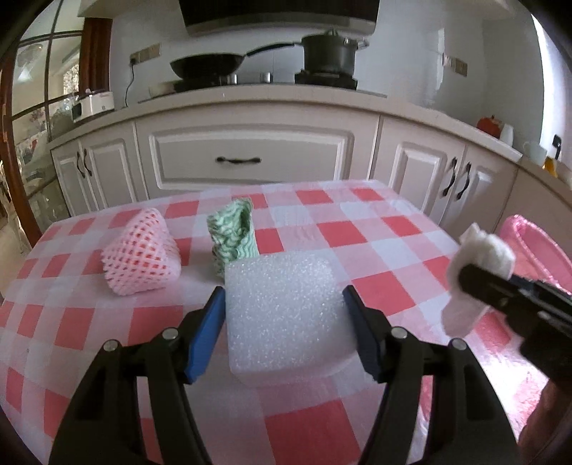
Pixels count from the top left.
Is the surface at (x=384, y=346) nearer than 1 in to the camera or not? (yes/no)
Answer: No
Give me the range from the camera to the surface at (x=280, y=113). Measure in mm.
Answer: 493 mm
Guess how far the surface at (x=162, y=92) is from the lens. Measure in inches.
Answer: 26.6 in
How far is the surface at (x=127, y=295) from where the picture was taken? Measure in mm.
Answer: 187 mm
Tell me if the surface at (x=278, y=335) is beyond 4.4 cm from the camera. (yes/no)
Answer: Yes
